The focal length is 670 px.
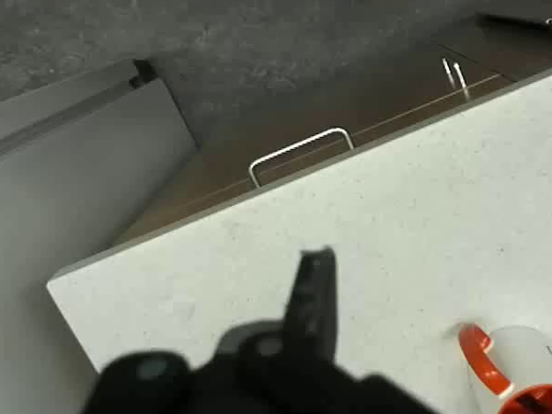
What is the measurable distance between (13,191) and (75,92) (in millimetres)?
326

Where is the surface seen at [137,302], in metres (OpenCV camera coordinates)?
(-0.117, 0.082, 0.611)

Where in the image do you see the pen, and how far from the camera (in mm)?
[537, 408], 536 mm

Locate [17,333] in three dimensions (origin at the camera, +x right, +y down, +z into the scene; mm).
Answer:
(-254, 126, 728)

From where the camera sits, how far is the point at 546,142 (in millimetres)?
532

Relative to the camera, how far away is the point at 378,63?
148.9cm

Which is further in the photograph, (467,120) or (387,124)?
(387,124)

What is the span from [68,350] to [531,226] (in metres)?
0.520

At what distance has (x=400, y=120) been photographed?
61.2cm

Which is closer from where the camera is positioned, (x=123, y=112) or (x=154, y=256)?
(x=154, y=256)

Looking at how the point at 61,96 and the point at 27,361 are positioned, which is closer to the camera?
the point at 27,361

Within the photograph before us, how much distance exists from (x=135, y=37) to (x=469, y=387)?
1.193m

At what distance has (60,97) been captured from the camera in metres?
1.045

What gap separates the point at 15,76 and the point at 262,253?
1217 millimetres

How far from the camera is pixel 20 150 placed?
2.861 ft

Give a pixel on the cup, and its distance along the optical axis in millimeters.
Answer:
[521, 353], 541 millimeters

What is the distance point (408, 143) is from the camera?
545mm

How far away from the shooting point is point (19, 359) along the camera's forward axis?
0.713m

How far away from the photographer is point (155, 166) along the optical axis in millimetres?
1290
